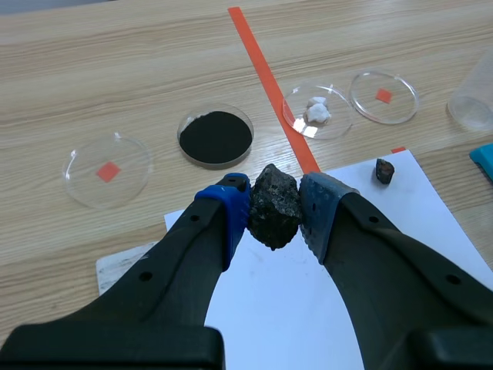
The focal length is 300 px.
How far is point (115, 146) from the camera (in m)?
0.34
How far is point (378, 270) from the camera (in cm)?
9.0
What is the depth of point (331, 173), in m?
0.34
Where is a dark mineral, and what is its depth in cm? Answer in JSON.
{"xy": [274, 220], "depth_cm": 13.1}
